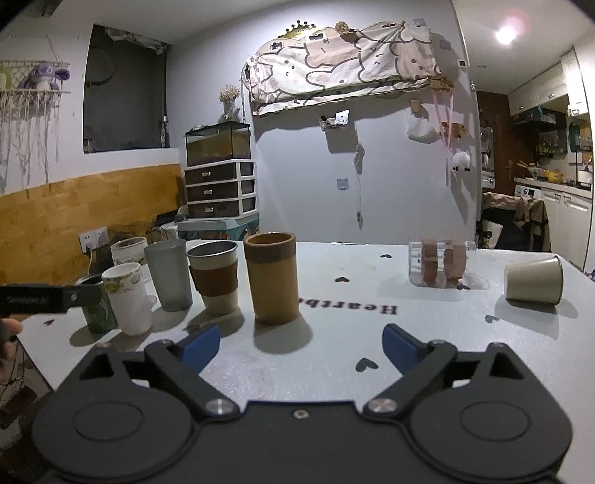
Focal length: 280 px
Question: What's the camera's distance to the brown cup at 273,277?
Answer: About 367 millimeters

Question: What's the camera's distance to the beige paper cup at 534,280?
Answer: About 328 millimeters

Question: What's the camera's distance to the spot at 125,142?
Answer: About 1240 millimeters

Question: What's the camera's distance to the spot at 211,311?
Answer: About 424 millimeters

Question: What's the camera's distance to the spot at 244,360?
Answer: About 313 millimeters

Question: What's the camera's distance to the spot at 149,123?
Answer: About 1385 millimeters

